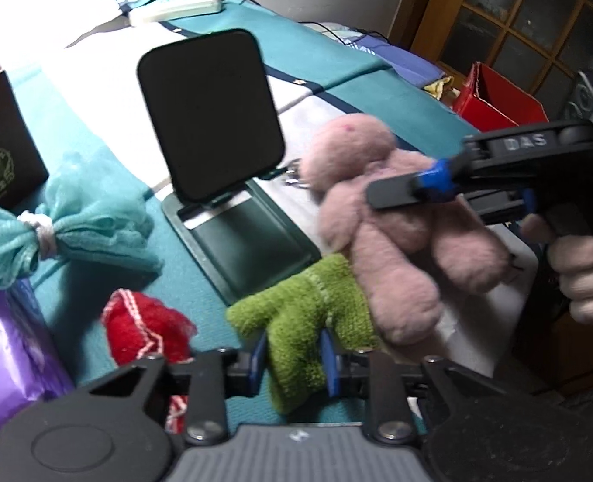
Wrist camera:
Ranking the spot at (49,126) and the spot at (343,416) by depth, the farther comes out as the spot at (49,126).
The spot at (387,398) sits 3 in from the camera.
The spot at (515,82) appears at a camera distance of 43 in.
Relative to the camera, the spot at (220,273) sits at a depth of 8 in.
